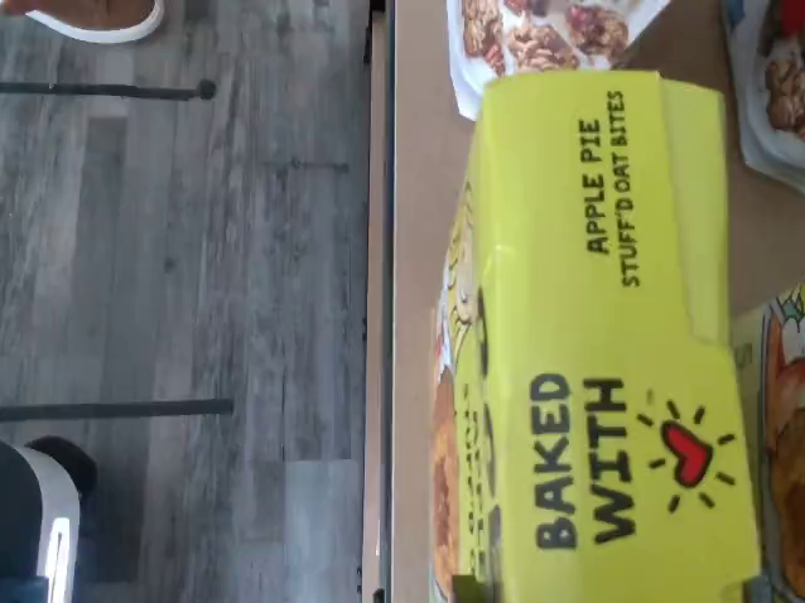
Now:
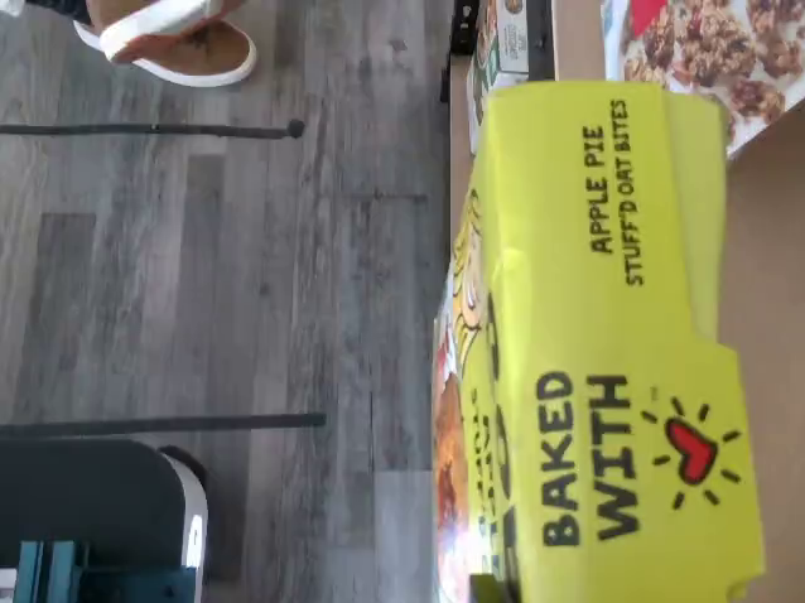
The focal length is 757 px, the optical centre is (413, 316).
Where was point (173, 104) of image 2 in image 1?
[73, 61]
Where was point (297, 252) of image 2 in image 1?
[205, 225]
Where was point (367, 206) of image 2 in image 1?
[284, 175]
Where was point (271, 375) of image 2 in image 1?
[175, 357]
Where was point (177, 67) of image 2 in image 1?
[74, 20]
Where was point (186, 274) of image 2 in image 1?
[82, 247]
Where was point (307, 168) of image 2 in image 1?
[218, 133]
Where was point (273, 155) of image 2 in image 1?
[181, 118]
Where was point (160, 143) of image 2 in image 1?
[58, 103]
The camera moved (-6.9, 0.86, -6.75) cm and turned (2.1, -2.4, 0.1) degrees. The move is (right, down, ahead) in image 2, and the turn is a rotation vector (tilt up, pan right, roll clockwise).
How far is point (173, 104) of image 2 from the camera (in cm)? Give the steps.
Match in image 1: (73, 61)
Lens distortion: small
Corrected for the turn = (73, 61) rotated by (-2.1, 2.4, -0.1) degrees = (114, 96)
Parallax in x = 114 − 173 = -59 px
Pixels from centre = 114 − 413 = -299 px
Depth = (focal length × move right − pixels from centre × move ahead) / parallax = (757 × (-6.9) − (-299) × (-6.75)) / (-59) = (-5223.3 − 2018.25) / (-59) = -7241.55 / (-59) = 122.7 cm
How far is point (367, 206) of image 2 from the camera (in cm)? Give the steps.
Match in image 1: (284, 175)
Lens distortion: small
Corrected for the turn = (284, 175) rotated by (-2.1, 2.4, -0.1) degrees = (317, 205)
Parallax in x = 317 − 367 = -50 px
Pixels from centre = 317 − 413 = -96 px
Depth = (focal length × move right − pixels from centre × move ahead) / parallax = (757 × (-6.9) − (-96) × (-6.75)) / (-50) = (-5223.3 − 648) / (-50) = -5871.3 / (-50) = 117.4 cm
